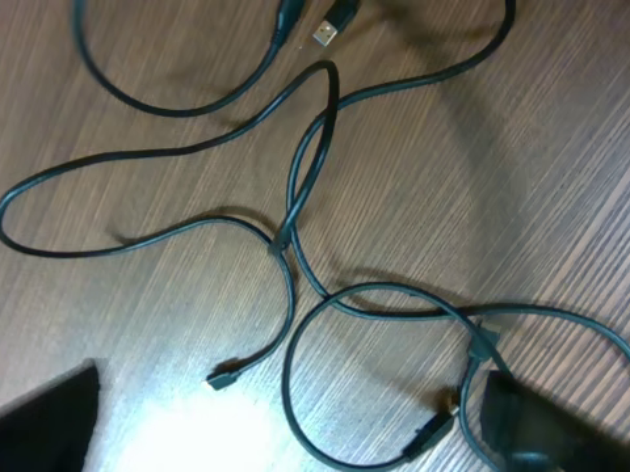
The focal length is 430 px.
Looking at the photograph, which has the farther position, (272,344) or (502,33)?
(272,344)

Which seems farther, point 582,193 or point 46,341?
point 46,341

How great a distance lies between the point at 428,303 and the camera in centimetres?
30.3

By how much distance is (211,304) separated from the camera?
34.3cm

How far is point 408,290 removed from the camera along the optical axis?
1.000 feet

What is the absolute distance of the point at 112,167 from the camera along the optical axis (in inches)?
13.78

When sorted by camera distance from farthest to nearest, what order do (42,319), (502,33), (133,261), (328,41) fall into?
1. (42,319)
2. (133,261)
3. (328,41)
4. (502,33)

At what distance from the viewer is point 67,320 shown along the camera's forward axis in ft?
1.250

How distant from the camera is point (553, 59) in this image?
0.267 m

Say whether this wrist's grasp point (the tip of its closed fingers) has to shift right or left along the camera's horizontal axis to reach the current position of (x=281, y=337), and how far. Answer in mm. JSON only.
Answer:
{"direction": "left", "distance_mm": 22}

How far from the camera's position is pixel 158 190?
1.123 ft

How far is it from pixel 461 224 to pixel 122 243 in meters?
0.272

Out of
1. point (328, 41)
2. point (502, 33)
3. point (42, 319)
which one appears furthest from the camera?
point (42, 319)

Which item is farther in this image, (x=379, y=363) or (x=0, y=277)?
(x=0, y=277)

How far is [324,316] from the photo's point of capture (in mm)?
322

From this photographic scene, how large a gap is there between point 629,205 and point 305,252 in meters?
0.209

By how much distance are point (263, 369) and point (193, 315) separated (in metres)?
0.072

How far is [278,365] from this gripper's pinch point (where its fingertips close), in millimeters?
252

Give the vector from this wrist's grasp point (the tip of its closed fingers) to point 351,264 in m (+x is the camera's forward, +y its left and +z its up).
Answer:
(0.218, -0.030, 0.014)

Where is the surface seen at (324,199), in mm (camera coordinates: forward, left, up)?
(311, -7, 26)

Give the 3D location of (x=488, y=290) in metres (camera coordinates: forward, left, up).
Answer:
(0.293, -0.117, -0.037)

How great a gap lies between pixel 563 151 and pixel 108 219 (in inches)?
13.63

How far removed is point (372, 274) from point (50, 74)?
319 mm

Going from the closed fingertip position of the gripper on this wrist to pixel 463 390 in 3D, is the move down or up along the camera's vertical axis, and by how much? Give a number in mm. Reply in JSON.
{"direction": "down", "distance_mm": 74}

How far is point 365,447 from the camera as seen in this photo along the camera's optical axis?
327 millimetres

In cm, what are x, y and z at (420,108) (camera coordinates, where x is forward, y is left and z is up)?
(28.9, -7.1, 8.6)

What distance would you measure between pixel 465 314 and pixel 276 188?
16.2 centimetres
